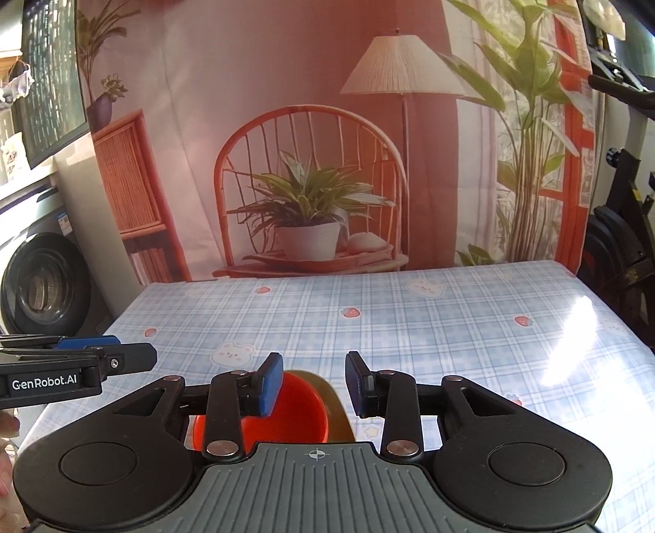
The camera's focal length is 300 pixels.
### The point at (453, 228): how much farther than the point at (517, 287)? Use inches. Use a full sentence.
The depth of the point at (453, 228) minus the depth of the point at (517, 287) comes out to 6.9 inches.

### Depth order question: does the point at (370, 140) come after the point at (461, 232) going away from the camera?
no

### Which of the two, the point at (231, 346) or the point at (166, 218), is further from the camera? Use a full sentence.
Of the point at (231, 346) and the point at (166, 218), the one with the larger depth is the point at (166, 218).

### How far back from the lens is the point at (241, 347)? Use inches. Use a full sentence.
Relative to the camera, the point at (241, 347) sits at a depth of 17.3 inches.

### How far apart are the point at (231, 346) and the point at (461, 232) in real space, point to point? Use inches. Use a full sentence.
From the point at (231, 346) to the point at (461, 232) it is 21.0 inches.

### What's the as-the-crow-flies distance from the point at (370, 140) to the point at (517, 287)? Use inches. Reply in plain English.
Straight-line distance, the point at (370, 140) to the point at (517, 287): 15.2 inches.

